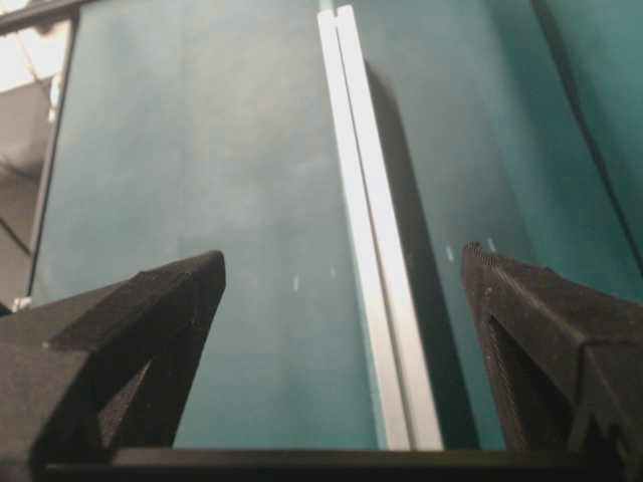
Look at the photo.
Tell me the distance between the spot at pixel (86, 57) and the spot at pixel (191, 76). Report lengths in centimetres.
roughly 13.7 centimetres

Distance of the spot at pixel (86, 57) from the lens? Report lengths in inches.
roughly 27.0 inches

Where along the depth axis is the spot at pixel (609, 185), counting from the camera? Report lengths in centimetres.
roughly 46.5 centimetres

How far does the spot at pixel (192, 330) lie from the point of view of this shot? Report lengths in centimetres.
roughly 14.0 centimetres

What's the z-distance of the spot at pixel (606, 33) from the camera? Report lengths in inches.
roughly 21.0 inches

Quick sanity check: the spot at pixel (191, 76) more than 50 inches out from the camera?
no

